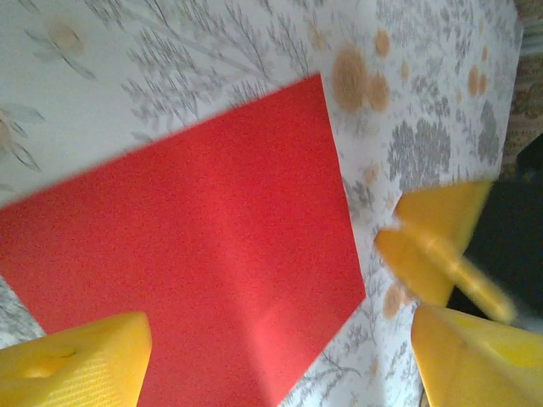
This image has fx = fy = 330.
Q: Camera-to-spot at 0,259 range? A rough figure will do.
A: 4in
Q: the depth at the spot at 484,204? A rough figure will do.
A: 5in
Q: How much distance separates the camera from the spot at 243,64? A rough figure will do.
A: 7in
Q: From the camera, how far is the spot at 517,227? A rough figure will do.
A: 5in
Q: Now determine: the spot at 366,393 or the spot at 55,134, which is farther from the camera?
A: the spot at 366,393
